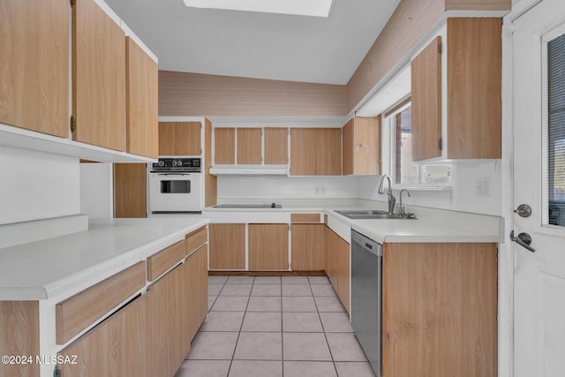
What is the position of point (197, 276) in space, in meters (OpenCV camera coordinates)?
(-0.67, 0.70, 2.06)

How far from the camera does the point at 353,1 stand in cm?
208

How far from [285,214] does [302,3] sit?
2.42 metres

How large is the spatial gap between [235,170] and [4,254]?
2.92 m

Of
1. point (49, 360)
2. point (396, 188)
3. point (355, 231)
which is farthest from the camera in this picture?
point (396, 188)

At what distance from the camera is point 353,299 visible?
2.17 m

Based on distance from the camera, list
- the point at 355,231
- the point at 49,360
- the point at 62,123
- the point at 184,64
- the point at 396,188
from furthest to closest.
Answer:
the point at 184,64 → the point at 396,188 → the point at 355,231 → the point at 62,123 → the point at 49,360

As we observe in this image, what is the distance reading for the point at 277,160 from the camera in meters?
4.01

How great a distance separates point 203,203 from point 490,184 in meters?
3.13

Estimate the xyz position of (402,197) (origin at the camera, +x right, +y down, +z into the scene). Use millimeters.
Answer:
(1237, 91, 2689)

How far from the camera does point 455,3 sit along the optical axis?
4.83 feet

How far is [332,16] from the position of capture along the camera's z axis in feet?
7.54

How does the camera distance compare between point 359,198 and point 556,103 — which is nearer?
point 556,103

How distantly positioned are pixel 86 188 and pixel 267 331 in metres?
3.01

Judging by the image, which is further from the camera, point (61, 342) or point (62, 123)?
point (62, 123)

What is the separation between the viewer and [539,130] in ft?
4.37

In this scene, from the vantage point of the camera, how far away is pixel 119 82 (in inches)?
62.3

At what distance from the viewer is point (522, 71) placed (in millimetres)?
1416

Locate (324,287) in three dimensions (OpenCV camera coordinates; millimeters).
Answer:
(525, 1238, 3256)

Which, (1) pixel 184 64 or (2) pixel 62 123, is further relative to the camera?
(1) pixel 184 64

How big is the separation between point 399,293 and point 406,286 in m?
0.06

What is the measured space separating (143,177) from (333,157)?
9.05 ft

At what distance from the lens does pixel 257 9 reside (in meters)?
2.29
